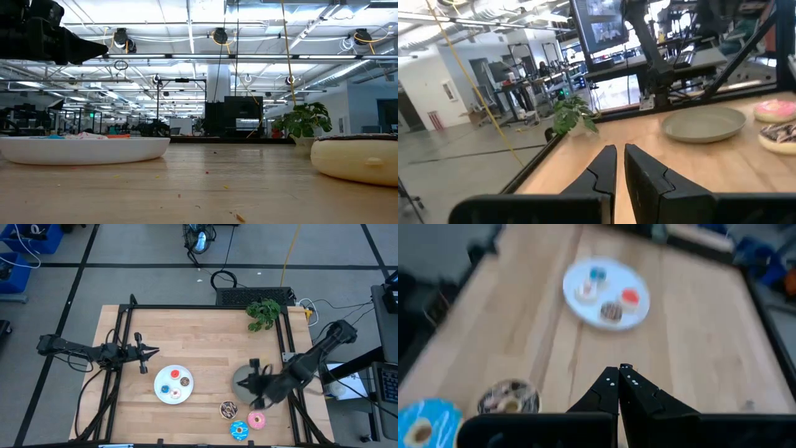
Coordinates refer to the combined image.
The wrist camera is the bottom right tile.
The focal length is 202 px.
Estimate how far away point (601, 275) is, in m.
0.449
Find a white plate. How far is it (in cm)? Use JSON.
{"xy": [606, 293], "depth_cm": 44.5}
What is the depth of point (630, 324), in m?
0.403
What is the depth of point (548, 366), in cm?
33.2
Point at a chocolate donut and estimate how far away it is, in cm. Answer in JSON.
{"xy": [509, 398], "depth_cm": 26.9}
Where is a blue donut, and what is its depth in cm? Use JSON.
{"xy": [423, 423], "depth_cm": 23.4}
